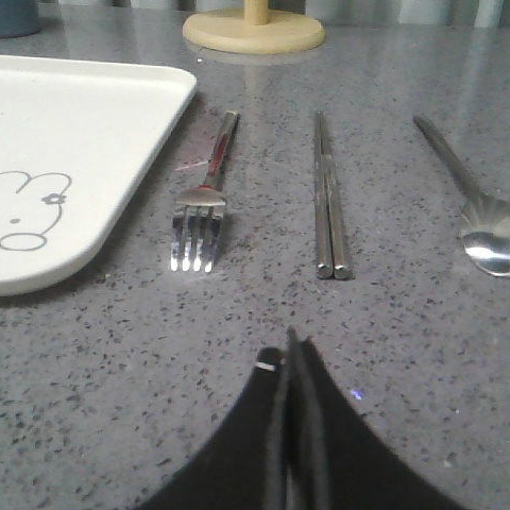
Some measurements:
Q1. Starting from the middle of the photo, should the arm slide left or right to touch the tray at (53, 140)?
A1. left

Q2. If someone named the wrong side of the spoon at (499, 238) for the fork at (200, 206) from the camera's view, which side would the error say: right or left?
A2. right

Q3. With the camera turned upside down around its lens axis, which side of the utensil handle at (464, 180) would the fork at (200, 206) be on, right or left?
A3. right

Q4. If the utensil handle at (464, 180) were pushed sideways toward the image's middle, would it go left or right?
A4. left

